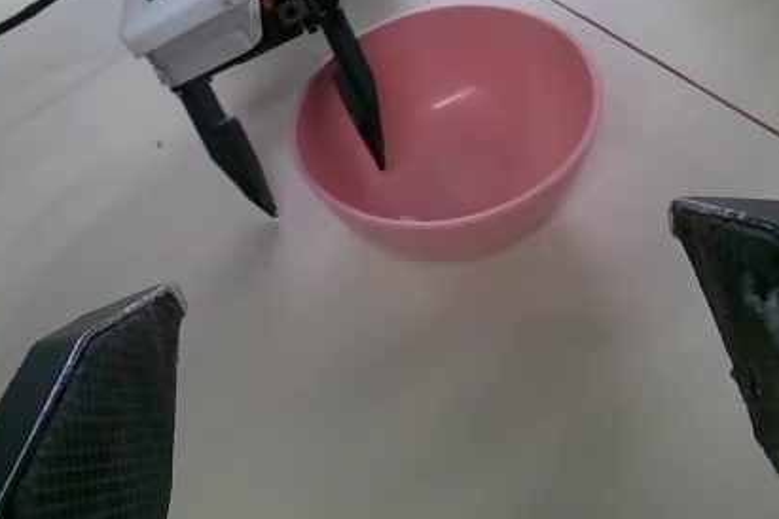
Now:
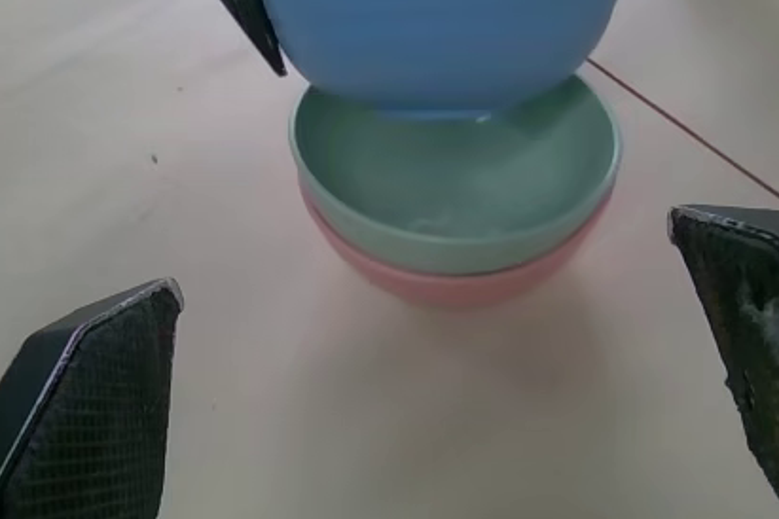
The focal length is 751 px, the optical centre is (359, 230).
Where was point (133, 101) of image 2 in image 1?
[137, 95]
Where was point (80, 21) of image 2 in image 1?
[80, 22]
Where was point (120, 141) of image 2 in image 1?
[127, 134]
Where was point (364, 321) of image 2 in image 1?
[374, 288]
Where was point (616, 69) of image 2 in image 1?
[610, 26]
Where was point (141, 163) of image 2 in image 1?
[148, 154]
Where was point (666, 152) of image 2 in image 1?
[663, 103]
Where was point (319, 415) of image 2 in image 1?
[335, 381]
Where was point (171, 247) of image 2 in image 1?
[183, 232]
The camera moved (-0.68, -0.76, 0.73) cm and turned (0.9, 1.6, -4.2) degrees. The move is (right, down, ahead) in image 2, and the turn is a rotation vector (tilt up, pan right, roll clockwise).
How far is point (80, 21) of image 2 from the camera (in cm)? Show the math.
In image 1: (80, 22)
Lens distortion: small
Without the rotation = (80, 22) rotated by (-0.9, -1.6, 4.2) degrees = (73, 12)
Shift in y = 12 - 21 = -9 px, too small to triangulate
Estimated depth: about 44.6 cm
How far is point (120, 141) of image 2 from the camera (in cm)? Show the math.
In image 1: (127, 134)
Lens distortion: small
Without the rotation = (127, 134) rotated by (-0.9, -1.6, 4.2) degrees = (112, 128)
Shift in y = 128 - 141 = -13 px
Pixels from centre = 128 - 230 = -102 px
Depth = (focal length * move down - pixels from centre * move ahead) / shift = (751 * (-0.76) - (-102) * 0.73) / (-13) = (-570.76 - (-74.46)) / (-13) = -496.3 / (-13) = 38.2 cm
